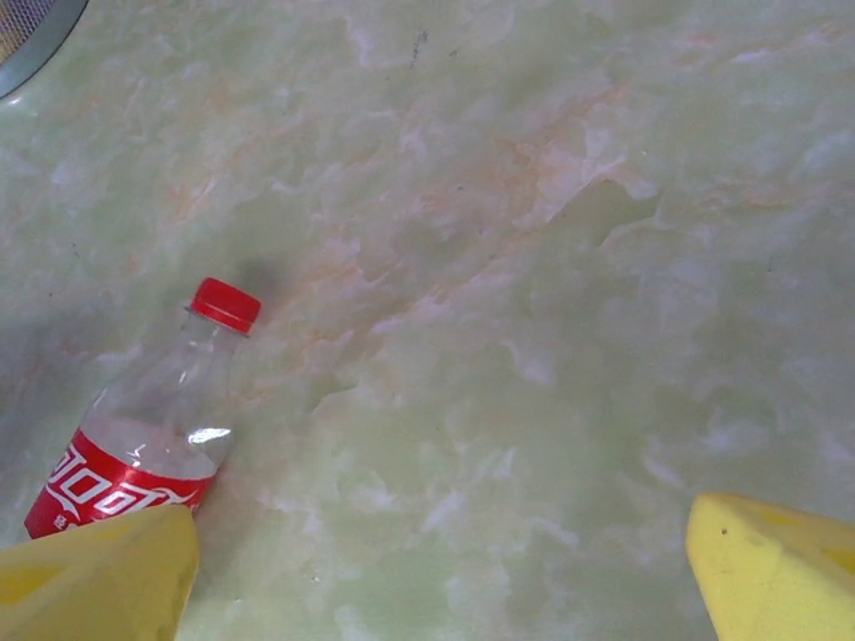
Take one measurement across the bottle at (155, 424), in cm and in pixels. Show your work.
True size ≈ 6.3 cm
Edges: (101, 393), (220, 461)
Size in the image = √((220 - 101)² + (461 - 393)²) = 137 px
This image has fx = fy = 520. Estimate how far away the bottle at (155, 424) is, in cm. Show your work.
Distance = focal length · true size / size in the image = 520 · 6.3 / 137 = 23.9 cm
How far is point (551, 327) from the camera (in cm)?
22.8
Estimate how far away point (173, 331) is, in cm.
29.3
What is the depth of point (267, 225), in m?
0.290
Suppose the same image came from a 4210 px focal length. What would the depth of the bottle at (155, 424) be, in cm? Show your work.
Distance = focal length · true size / size in the image = 4210 · 6.3 / 137 = 193.6 cm
